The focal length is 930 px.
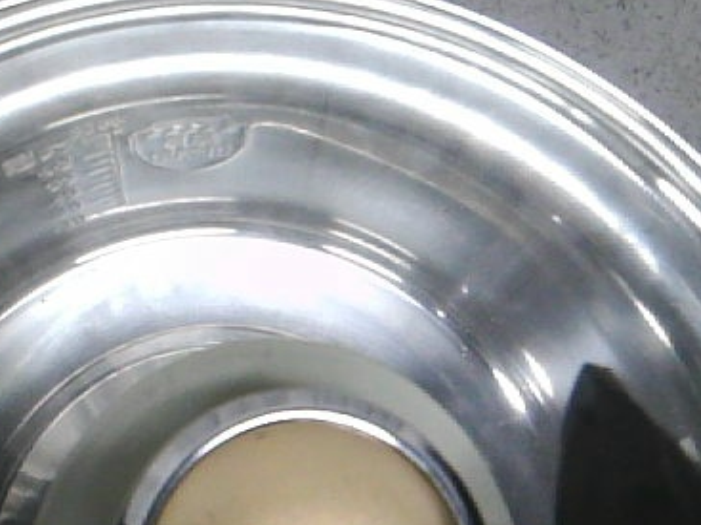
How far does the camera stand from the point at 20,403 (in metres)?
0.21

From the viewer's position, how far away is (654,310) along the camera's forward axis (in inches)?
8.19

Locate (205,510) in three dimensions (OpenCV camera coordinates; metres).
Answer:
(-0.017, 0.029, 0.108)

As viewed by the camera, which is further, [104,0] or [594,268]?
[594,268]

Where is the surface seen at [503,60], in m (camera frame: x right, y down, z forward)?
(0.032, -0.043, 0.203)

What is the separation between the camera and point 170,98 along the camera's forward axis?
0.20m

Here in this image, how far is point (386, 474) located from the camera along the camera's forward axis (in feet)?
0.37

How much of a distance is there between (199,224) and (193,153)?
22 mm

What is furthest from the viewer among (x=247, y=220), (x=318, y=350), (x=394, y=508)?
(x=247, y=220)

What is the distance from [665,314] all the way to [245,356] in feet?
0.35

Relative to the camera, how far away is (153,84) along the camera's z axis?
0.653 feet

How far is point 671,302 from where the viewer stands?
0.674 ft

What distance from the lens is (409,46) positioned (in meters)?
0.20

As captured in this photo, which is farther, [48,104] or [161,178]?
[161,178]

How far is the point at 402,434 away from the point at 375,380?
1.9 cm

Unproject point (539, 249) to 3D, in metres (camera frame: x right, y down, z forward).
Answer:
(0.043, -0.003, 0.219)

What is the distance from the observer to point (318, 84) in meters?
0.21

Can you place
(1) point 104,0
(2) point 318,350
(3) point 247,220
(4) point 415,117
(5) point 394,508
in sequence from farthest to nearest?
(3) point 247,220 > (4) point 415,117 > (1) point 104,0 > (2) point 318,350 > (5) point 394,508

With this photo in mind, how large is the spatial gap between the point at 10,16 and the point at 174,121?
0.136 ft

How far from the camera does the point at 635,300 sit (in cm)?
21.0

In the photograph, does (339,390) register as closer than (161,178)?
Yes

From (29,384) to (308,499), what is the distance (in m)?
0.13
